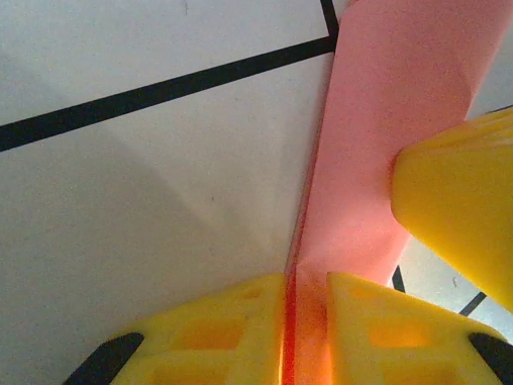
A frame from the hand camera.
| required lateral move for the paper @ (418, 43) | right |
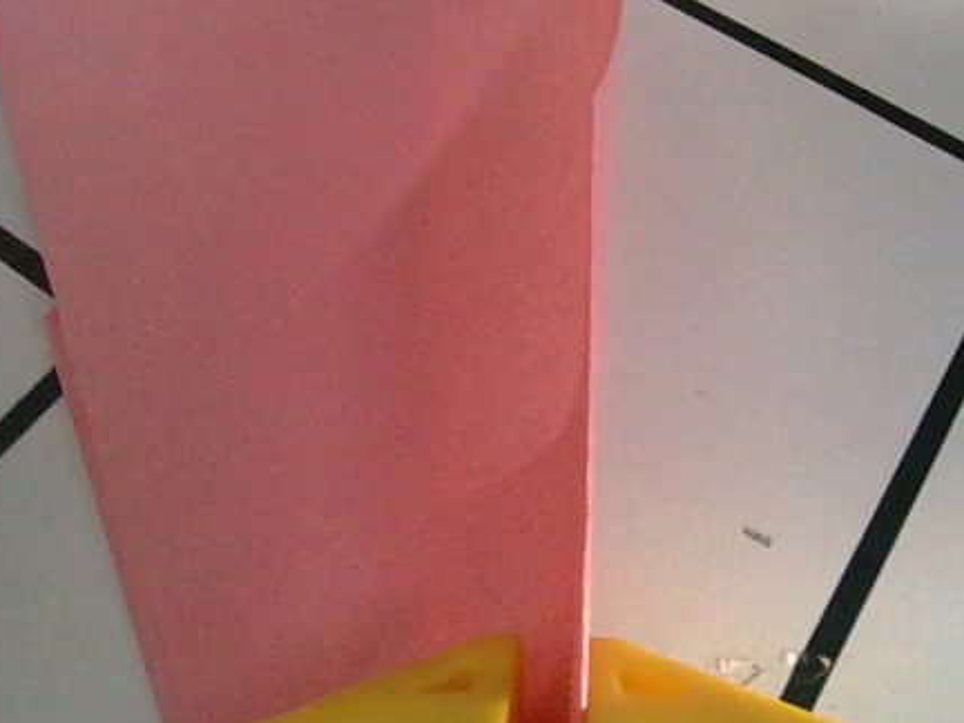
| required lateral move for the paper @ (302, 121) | left |
